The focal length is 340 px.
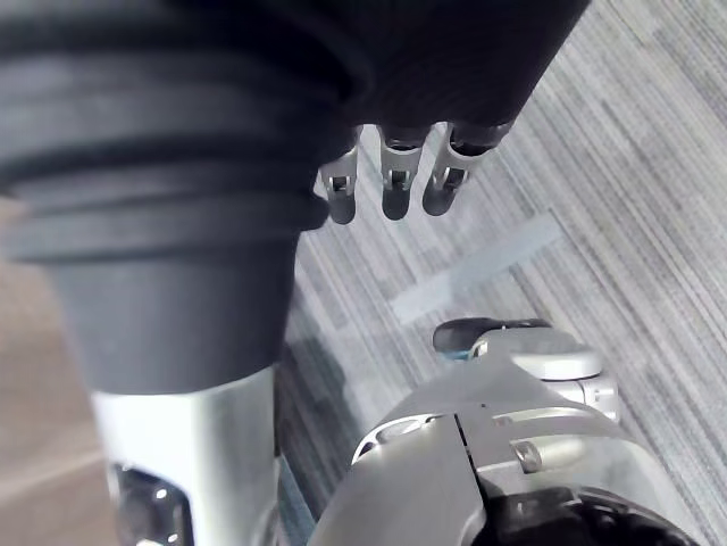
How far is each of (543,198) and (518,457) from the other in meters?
0.556

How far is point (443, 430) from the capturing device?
0.378 ft

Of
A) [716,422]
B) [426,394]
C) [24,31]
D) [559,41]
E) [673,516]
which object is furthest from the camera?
[716,422]

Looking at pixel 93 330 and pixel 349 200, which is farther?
pixel 349 200

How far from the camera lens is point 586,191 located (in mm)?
536

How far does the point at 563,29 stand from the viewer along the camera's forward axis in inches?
2.44

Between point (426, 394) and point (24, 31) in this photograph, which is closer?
point (24, 31)

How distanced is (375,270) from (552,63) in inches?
17.52

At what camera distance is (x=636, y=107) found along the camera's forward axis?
52.2 cm

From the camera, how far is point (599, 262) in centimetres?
52.7

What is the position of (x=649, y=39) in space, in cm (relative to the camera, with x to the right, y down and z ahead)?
(45.8, -38.6, 52.1)

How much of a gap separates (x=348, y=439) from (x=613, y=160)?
0.631 metres

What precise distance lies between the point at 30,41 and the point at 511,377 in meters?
0.189

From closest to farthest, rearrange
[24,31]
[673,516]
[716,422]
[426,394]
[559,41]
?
[24,31] → [559,41] → [673,516] → [426,394] → [716,422]

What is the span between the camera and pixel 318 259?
2.149 ft

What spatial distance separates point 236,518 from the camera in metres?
0.048

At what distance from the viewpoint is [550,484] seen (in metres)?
0.091

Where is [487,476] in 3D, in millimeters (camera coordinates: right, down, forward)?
(36, 52, 94)

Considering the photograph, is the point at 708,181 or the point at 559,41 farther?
the point at 708,181

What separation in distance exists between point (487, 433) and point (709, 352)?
1.946 feet

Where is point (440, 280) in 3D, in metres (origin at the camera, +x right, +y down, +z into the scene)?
(0.147, -0.012, 0.592)

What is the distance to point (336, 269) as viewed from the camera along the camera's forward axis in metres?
0.644

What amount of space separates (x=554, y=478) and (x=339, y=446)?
590mm
